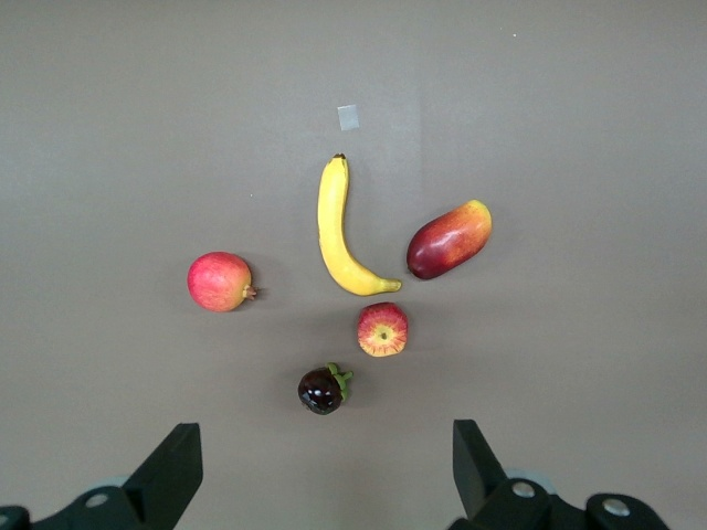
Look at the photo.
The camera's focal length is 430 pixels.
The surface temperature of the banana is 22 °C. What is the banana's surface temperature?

22 °C

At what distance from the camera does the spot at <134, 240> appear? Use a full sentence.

Along the camera's viewing axis, the spot at <134, 240> is 0.58 m out.

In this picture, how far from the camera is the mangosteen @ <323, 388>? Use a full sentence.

Relative to the camera, the mangosteen @ <323, 388> sits at a depth of 0.55 m.

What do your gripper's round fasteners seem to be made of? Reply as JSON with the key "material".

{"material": "metal"}

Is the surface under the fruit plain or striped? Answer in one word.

Plain

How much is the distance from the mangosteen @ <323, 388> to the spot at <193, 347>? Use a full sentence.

Measured point to point, the mangosteen @ <323, 388> and the spot at <193, 347> are 0.20 m apart.

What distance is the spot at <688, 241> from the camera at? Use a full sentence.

The distance from the camera to the spot at <688, 241> comes out to 0.55 m.

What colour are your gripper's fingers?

Black

